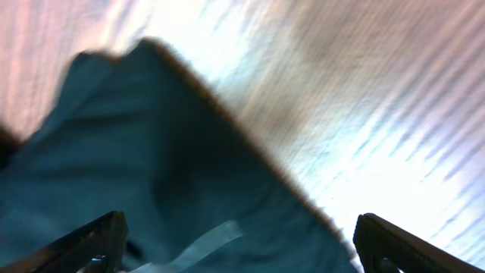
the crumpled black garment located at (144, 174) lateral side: Left
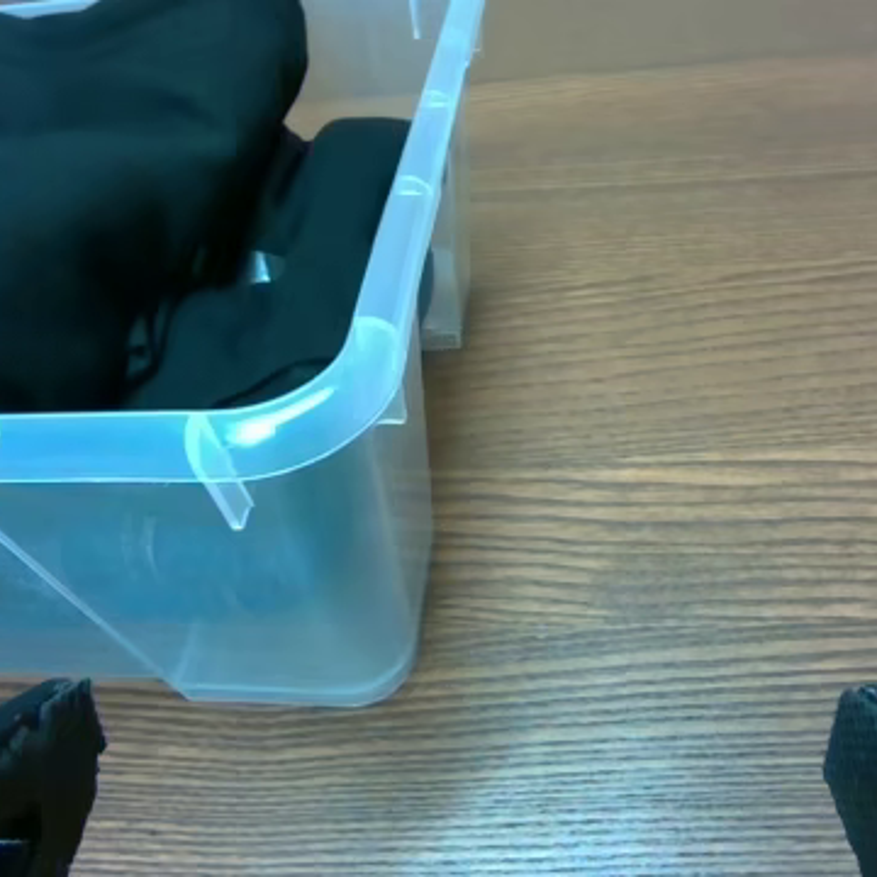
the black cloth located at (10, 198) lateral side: Left
